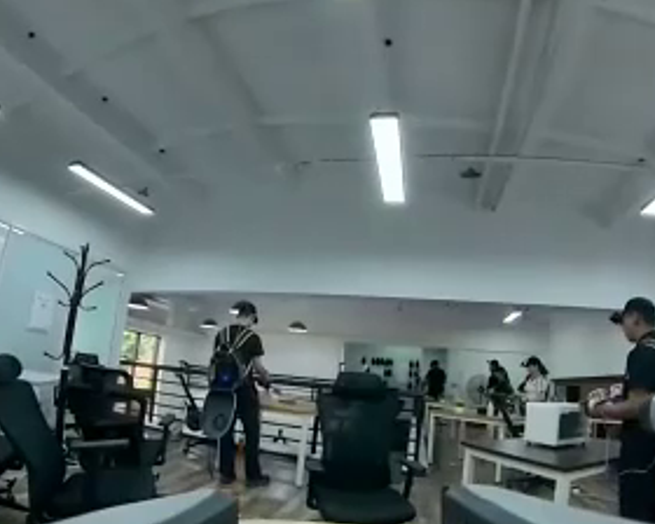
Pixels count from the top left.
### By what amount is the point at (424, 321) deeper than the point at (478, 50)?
It's 2.31 m farther away.

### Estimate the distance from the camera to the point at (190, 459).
Around 3.37 m.

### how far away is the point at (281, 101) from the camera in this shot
Maybe 3.54 m.

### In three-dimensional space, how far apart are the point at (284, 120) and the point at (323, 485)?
Estimated: 3.46 m.

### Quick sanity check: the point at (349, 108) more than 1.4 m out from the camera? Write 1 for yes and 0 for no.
1

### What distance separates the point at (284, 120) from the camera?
I'd estimate 3.75 m.

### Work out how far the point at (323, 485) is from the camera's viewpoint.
I'd estimate 1.81 m.

